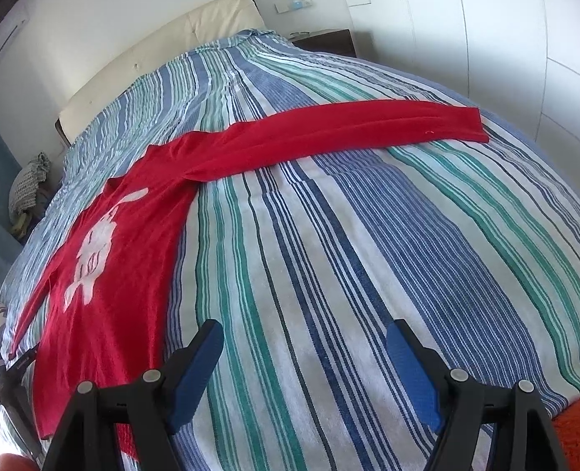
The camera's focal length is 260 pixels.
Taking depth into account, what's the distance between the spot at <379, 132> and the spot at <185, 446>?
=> 29.1 centimeters.
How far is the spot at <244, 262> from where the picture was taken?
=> 17.8 centimeters.
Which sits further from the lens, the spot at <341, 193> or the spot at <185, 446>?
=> The spot at <341, 193>.
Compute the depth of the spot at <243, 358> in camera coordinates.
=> 13.1 centimeters.
